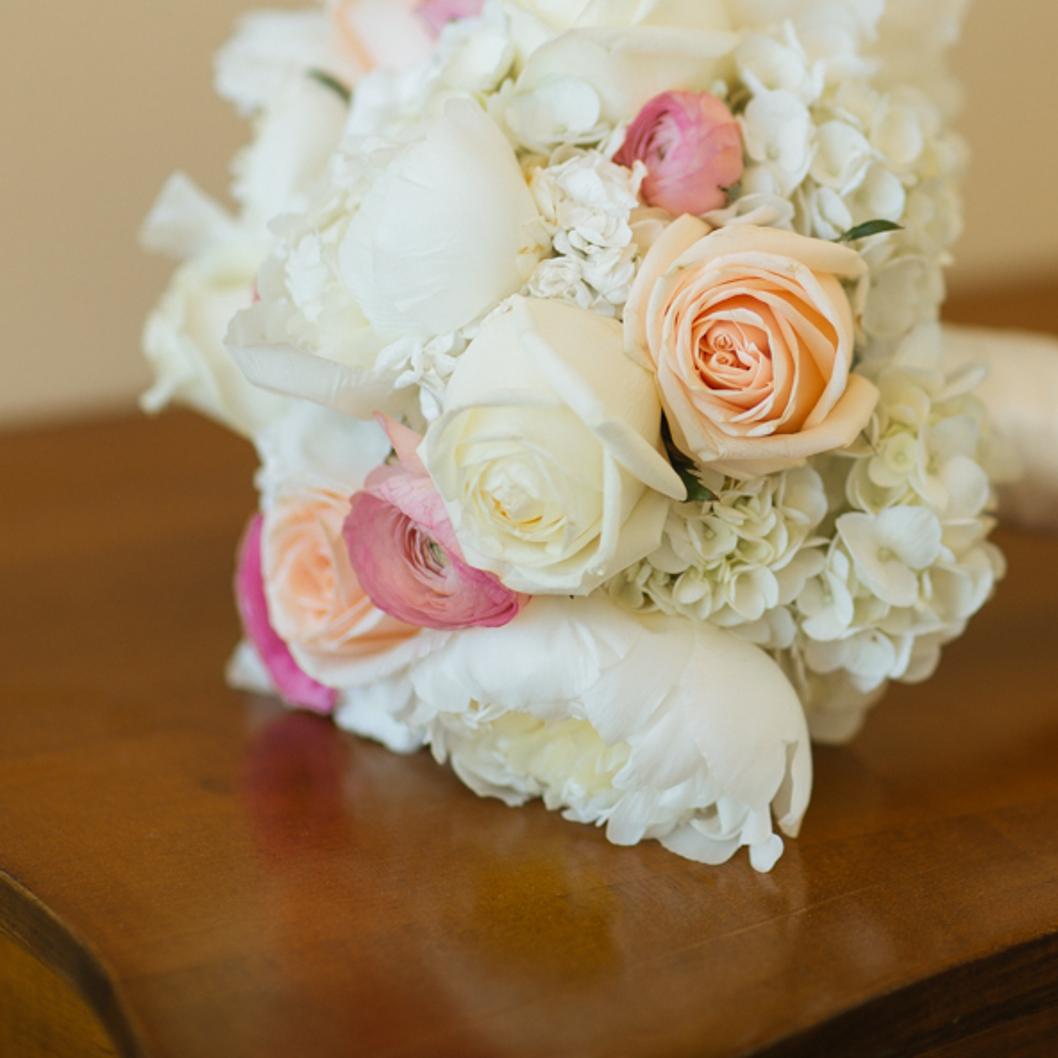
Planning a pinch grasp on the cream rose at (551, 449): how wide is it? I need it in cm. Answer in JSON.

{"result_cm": 6.1}

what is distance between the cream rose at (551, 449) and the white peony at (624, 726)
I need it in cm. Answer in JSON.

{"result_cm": 6.4}

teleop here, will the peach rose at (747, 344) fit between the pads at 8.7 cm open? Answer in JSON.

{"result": true}

